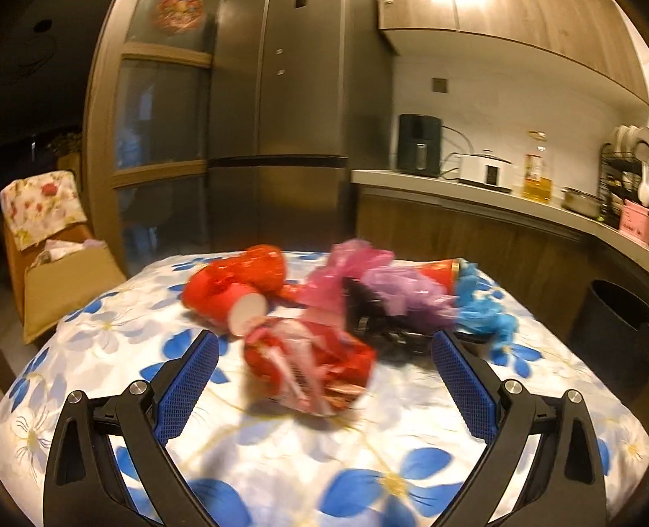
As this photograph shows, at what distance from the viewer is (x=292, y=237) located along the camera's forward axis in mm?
1011

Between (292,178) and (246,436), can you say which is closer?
(246,436)

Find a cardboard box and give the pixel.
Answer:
(67, 282)

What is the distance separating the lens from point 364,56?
2.616ft

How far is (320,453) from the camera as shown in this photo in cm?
14.6

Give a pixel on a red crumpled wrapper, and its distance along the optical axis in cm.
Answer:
(314,366), 16.5 cm

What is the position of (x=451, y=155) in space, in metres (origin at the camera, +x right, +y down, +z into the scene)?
(0.639, -0.542, 1.108)

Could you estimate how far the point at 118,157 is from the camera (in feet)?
2.50

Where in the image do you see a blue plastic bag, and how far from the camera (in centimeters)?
(486, 310), 22.3 centimeters

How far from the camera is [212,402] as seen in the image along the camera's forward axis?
17.4cm

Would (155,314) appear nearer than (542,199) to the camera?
Yes

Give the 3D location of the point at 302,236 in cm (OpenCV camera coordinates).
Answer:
(-8.6, -10.3, 99.1)

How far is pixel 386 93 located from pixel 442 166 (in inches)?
19.14

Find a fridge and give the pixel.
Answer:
(279, 125)

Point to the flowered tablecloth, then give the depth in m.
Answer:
(310, 456), 0.143 m

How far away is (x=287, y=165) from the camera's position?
91.5 centimetres

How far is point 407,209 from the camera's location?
0.90 metres

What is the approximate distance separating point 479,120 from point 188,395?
60.99 inches

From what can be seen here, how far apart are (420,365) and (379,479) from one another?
0.426 feet

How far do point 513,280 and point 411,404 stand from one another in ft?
2.81

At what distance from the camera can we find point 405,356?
0.817ft

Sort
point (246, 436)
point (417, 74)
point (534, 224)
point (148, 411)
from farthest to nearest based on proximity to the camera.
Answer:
point (417, 74), point (534, 224), point (246, 436), point (148, 411)

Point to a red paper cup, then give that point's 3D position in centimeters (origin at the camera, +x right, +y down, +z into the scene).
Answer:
[226, 299], at (-9.9, 3.6, 24.6)
